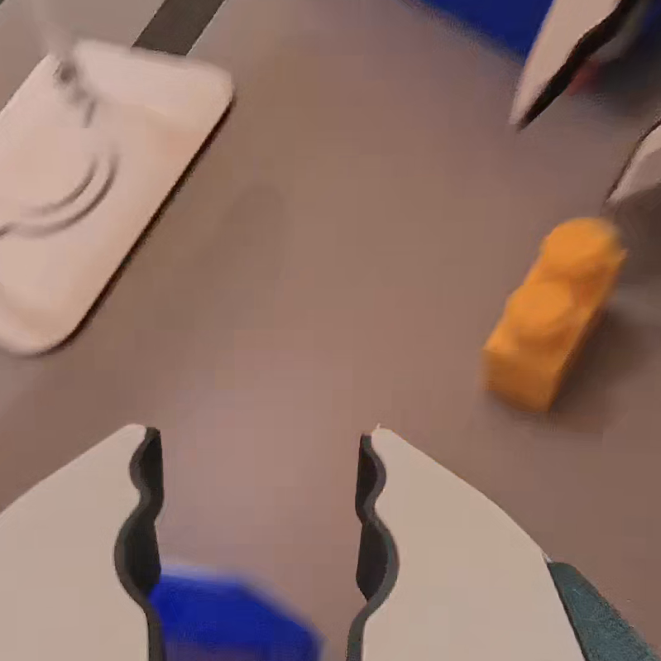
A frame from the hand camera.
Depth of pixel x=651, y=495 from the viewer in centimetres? 28.9 cm
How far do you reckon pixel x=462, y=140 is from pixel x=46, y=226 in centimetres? 25.2 cm
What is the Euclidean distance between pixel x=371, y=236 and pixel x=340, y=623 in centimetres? 21.1 cm
